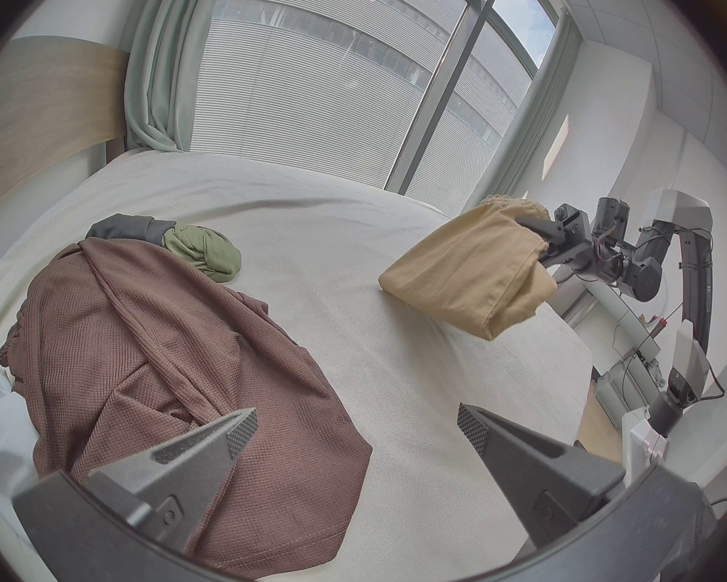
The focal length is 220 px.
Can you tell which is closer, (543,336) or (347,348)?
(347,348)

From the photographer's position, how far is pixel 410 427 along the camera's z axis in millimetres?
217

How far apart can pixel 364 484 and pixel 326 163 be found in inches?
56.03

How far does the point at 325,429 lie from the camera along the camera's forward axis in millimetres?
175

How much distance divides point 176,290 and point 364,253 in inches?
14.59

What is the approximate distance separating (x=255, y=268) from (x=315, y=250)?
13.6 centimetres

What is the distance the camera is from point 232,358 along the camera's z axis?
0.585ft

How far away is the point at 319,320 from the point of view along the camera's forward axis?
292mm

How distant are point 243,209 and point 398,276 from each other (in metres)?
0.381

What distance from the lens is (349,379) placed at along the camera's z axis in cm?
24.0

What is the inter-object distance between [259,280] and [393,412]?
258 millimetres

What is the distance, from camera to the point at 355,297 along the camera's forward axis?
0.357 metres

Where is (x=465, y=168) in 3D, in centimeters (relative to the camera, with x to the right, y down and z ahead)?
(81.9, -97.8, 150.6)

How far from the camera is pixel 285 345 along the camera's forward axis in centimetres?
21.5

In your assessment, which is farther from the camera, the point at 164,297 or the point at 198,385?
the point at 164,297

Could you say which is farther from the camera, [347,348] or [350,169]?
[350,169]

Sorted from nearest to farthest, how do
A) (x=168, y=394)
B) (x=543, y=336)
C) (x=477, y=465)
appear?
(x=168, y=394), (x=477, y=465), (x=543, y=336)

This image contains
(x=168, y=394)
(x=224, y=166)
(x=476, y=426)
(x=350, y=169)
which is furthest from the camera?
(x=350, y=169)

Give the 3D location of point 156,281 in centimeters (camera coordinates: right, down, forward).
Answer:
(-23.4, -1.4, 18.2)

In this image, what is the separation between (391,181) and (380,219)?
896 mm

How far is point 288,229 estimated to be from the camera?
1.460 ft

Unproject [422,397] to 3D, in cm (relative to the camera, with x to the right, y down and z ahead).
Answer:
(7.8, 13.7, 25.7)

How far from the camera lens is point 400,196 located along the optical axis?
1.375 metres
